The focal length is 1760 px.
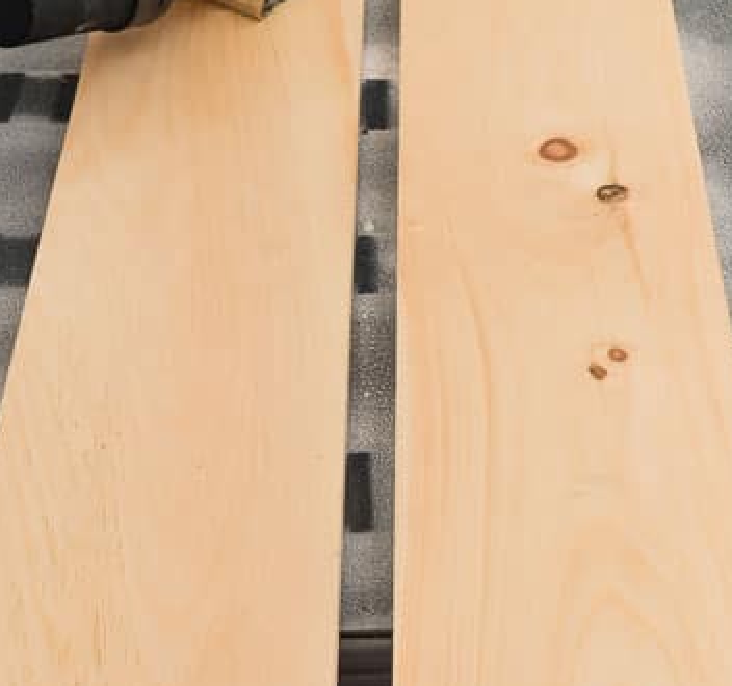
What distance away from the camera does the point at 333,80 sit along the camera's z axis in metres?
1.22

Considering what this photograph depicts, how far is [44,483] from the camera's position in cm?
94

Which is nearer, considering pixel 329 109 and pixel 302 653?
pixel 302 653

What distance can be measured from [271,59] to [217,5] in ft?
0.28

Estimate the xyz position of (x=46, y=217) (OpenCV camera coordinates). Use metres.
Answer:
(-0.20, -0.08, 1.14)

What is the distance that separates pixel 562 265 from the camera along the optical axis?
1.05m

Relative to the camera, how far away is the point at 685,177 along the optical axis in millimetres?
1116

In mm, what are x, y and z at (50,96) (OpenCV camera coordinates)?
(-227, -178, 1291)

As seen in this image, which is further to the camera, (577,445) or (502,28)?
(502,28)

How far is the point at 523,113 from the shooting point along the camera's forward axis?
1177 mm

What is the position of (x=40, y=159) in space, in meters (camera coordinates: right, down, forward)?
(-0.22, -0.13, 1.23)

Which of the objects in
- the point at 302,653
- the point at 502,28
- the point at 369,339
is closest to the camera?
the point at 302,653

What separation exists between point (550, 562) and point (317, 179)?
36 centimetres

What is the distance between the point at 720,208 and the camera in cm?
116

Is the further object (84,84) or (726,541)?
(84,84)

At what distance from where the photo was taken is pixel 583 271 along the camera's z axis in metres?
1.05

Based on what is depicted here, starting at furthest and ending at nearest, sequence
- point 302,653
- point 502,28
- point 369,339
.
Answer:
point 502,28 > point 369,339 > point 302,653

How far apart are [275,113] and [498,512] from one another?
1.32 feet

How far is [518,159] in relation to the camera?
1139 mm

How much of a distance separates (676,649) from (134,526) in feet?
0.93

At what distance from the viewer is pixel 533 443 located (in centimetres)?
94

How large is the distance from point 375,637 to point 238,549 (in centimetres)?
8

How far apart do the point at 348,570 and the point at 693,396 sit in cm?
21
